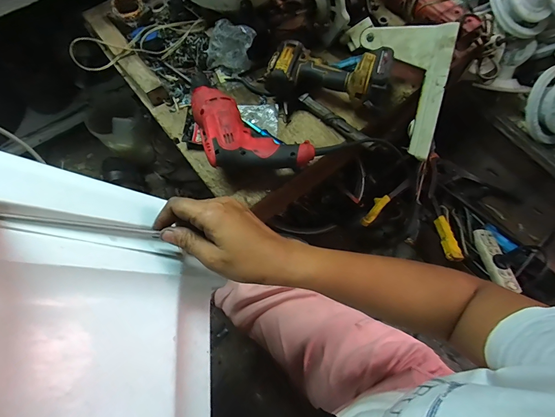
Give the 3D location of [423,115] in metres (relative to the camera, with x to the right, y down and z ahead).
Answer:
(0.278, -0.178, 0.616)

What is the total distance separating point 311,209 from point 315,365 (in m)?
0.393

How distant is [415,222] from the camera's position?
2.421ft

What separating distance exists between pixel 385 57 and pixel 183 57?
40.3cm

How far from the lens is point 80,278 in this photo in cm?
26.5

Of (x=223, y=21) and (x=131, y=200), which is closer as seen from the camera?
(x=131, y=200)

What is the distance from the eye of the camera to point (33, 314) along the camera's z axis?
24.0 centimetres

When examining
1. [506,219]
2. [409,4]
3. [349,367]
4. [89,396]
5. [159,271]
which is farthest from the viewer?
[506,219]

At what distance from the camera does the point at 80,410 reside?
0.241 m

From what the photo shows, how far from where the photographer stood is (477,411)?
23.8cm

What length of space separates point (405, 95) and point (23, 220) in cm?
65.0

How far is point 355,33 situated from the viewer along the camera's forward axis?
63.7cm

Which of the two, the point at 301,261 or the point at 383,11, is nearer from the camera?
the point at 301,261

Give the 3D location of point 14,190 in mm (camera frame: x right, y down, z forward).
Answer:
(-206, -14, 253)

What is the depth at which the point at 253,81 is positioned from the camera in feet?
2.195

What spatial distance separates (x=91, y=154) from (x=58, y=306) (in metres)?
0.908

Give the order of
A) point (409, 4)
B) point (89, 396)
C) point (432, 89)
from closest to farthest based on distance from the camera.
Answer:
point (89, 396) → point (432, 89) → point (409, 4)

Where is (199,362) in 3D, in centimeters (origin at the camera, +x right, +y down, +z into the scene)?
(-8.2, 16.2, 33.8)

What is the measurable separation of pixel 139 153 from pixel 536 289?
1058 mm

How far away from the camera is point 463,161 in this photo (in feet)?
2.647

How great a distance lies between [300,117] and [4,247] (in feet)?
1.680

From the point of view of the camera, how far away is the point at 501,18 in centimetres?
76.0

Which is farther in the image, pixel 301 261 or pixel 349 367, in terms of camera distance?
pixel 349 367
